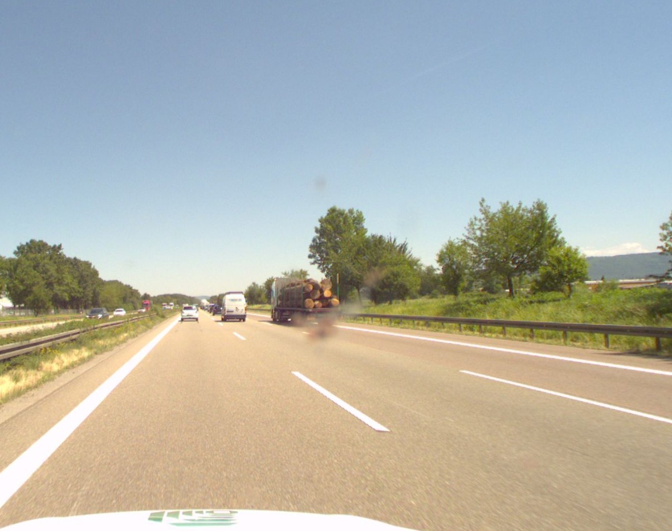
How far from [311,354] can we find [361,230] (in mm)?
56872

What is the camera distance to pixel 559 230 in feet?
126

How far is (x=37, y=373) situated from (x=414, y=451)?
895cm

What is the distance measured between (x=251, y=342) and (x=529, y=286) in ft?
59.6

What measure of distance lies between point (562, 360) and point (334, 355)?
561 centimetres

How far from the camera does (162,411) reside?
7.54 metres

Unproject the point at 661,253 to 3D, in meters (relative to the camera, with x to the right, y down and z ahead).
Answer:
(12.72, -0.36, 27.43)

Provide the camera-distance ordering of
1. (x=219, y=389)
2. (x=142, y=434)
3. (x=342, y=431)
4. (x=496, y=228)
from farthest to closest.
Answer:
(x=496, y=228)
(x=219, y=389)
(x=342, y=431)
(x=142, y=434)

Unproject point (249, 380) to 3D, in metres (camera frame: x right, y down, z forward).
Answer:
(-1.74, 2.25, 10.80)

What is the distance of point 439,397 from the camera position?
9495mm

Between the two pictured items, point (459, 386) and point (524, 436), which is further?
point (459, 386)

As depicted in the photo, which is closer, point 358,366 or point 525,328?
point 358,366

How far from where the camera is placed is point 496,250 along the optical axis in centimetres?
3986

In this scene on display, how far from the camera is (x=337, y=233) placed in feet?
237

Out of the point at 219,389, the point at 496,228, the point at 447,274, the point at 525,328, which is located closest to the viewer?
the point at 219,389

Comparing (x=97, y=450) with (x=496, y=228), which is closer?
(x=97, y=450)

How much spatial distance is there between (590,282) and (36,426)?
32.3 meters

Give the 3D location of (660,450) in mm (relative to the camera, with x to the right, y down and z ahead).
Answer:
(3100, 1865, 6537)

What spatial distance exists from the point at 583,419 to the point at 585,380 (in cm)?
427

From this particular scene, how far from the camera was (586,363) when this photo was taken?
15364 millimetres

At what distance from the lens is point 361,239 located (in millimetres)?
67875

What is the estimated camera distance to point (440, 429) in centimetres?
702

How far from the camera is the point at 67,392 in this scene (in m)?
8.76
